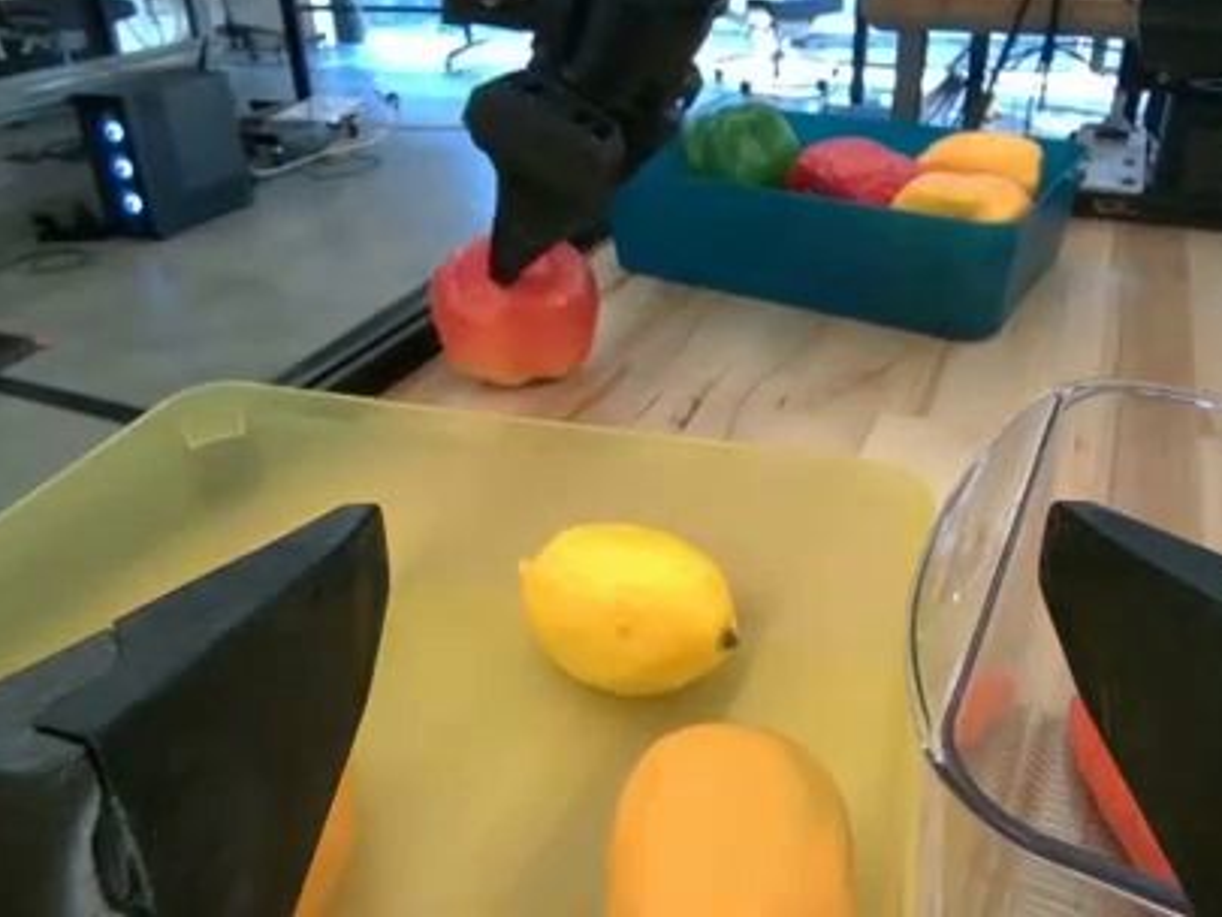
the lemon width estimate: 6.2 cm
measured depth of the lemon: 27.3 cm
